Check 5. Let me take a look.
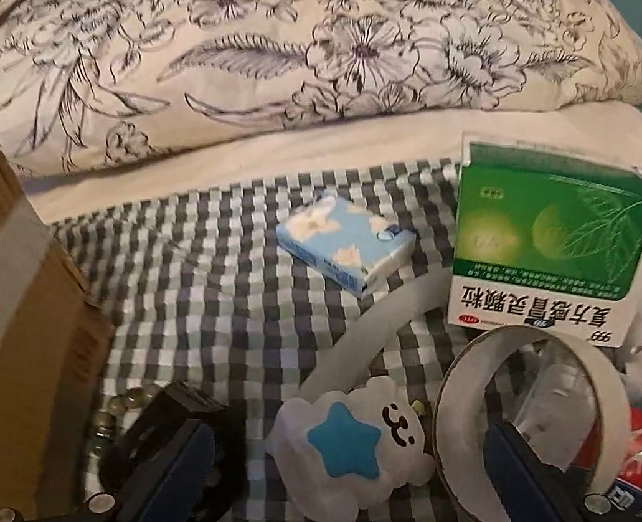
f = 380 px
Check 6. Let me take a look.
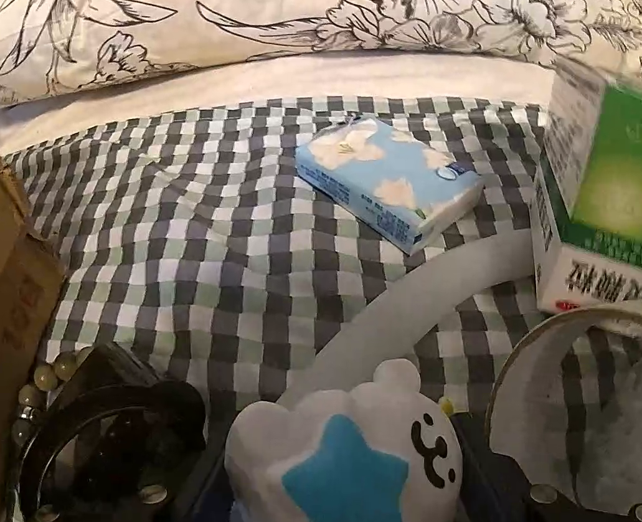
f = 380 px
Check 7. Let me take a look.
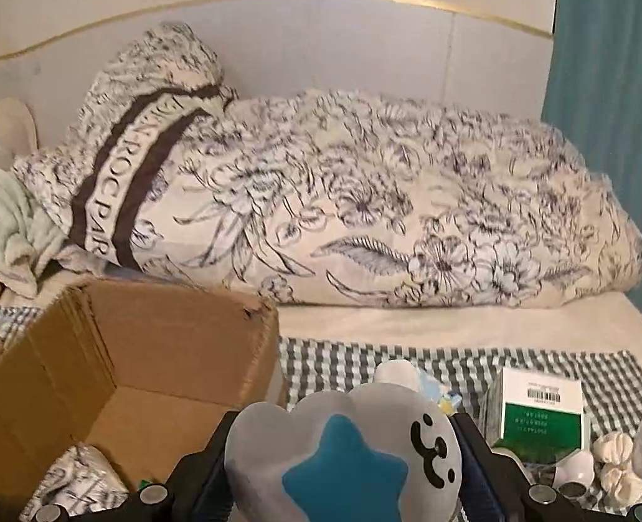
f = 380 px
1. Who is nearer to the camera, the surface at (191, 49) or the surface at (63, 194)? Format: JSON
{"answer": "surface at (63, 194)"}
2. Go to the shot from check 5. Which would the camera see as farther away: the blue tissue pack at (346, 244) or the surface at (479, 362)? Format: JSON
{"answer": "blue tissue pack at (346, 244)"}
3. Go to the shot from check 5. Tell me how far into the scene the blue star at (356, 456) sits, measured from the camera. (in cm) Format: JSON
{"answer_cm": 11.9}
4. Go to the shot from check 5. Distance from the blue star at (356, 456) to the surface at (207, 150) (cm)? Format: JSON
{"answer_cm": 33.0}
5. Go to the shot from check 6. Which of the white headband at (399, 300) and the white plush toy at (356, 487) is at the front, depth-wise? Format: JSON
{"answer": "white plush toy"}
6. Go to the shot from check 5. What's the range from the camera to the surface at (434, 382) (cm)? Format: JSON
{"answer_cm": 18.2}
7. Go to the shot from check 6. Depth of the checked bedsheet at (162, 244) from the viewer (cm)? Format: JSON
{"answer_cm": 16.0}
